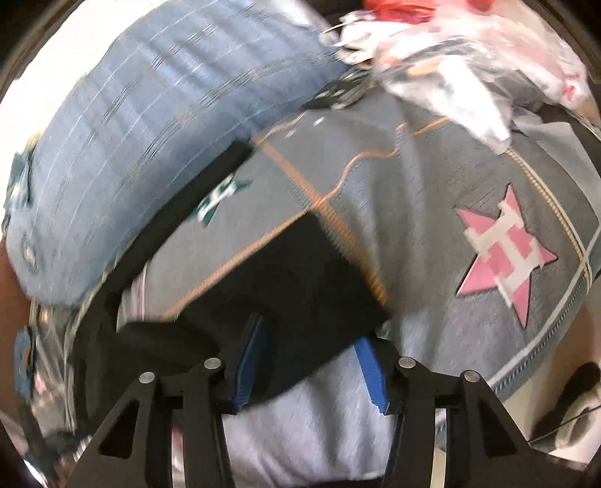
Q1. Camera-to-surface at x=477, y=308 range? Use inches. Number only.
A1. 4.2

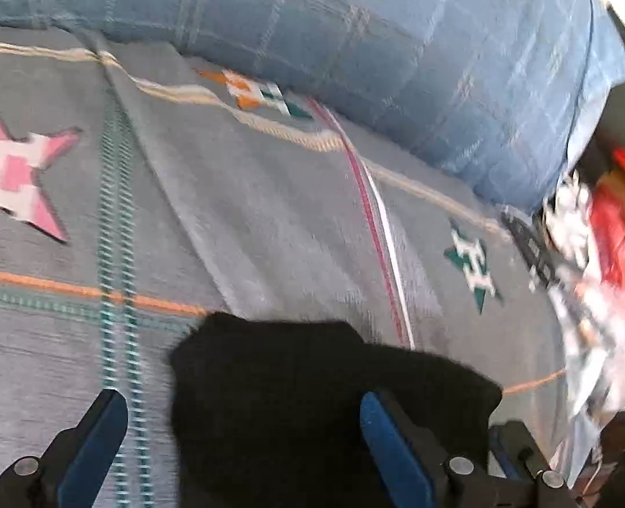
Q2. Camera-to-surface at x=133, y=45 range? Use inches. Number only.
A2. 9.6

